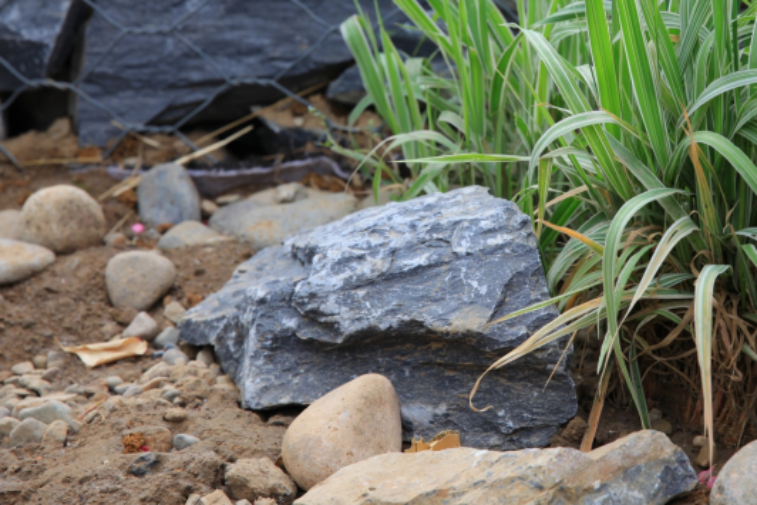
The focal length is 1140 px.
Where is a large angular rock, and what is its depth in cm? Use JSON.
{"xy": [397, 319], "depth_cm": 78.2}
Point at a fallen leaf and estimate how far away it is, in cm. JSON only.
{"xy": [108, 350], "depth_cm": 96.2}
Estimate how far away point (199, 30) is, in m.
1.298
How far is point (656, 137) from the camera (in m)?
0.757
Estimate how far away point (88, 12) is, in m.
1.332
